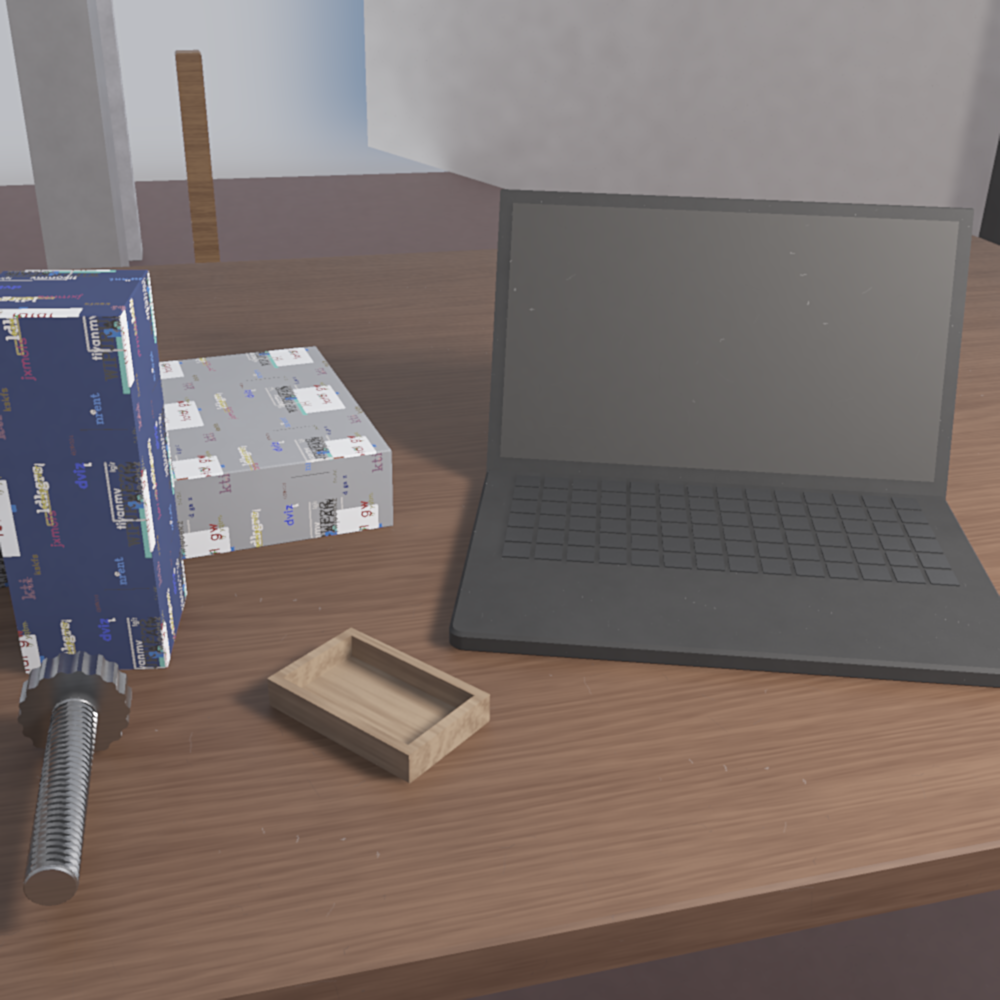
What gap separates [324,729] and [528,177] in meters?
4.416

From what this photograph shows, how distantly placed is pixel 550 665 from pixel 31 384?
28.7 cm

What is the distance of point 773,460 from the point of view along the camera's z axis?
0.774 meters

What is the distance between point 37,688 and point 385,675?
0.166 meters

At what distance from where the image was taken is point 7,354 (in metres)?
0.514

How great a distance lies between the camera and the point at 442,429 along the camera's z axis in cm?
88.0

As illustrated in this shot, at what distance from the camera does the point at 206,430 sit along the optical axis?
2.415ft

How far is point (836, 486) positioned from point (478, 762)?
358mm

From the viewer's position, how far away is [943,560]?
0.688 metres

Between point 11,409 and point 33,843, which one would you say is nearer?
point 33,843

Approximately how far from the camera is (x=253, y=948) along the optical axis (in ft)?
1.434

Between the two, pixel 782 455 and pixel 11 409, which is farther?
pixel 782 455

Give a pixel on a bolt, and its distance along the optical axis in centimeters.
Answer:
(71,725), 50.1 centimeters

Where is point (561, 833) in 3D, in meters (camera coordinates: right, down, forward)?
(0.026, 0.142, 0.495)

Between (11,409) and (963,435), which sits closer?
(11,409)

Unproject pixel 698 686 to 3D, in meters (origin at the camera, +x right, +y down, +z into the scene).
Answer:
(0.101, 0.095, 0.592)

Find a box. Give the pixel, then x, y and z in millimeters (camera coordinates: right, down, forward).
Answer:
[87,469], at (-193, -14, 542)

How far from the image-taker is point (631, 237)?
0.764 meters

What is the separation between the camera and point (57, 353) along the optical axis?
51.6 centimetres
